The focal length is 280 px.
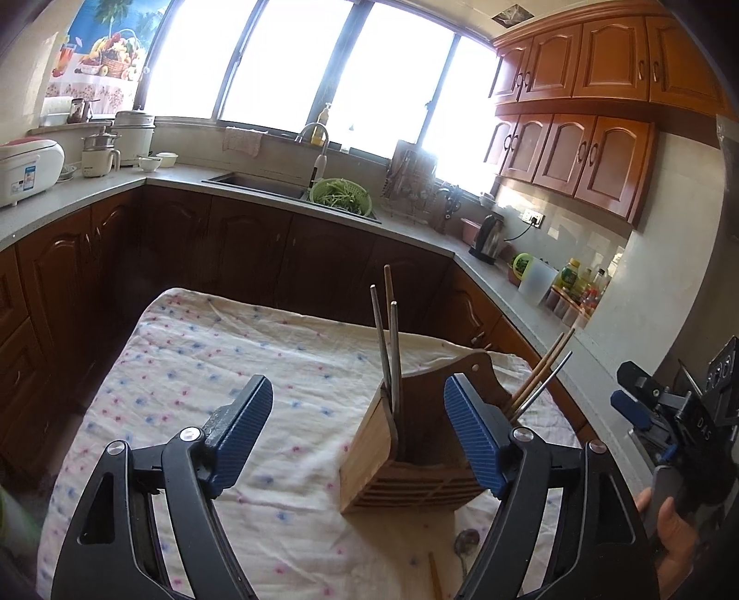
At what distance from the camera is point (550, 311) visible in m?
0.953

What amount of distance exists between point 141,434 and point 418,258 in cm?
116.4

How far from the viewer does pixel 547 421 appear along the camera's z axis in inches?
17.20

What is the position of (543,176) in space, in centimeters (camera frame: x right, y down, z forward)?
(86.3, -58.2, 100.3)

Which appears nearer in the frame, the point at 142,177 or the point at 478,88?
the point at 142,177

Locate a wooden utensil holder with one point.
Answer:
(410, 456)

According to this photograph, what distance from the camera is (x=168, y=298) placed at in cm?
40.1

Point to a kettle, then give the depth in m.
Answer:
[489,235], 1.237 m

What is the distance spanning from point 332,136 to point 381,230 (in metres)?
0.792

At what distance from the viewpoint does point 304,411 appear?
0.330 metres

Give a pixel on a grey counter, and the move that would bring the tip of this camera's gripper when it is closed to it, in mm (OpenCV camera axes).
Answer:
(259,194), offset (-383, -467, 905)

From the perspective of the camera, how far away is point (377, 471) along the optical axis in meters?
0.180

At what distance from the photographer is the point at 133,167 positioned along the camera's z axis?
99.4 centimetres

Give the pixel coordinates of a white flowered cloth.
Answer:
(221, 369)

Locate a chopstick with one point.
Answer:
(434, 576)

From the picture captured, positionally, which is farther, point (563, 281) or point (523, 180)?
point (523, 180)

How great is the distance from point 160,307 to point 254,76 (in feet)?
5.734

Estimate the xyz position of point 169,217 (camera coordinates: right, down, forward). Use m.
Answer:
(-0.803, -0.369, 1.004)

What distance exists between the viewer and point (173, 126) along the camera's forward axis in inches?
48.74

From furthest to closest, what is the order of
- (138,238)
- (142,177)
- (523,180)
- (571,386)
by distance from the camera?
(523,180), (138,238), (142,177), (571,386)

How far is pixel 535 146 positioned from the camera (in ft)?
3.474

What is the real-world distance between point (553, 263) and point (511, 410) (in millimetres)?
1330

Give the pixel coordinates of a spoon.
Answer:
[464, 544]
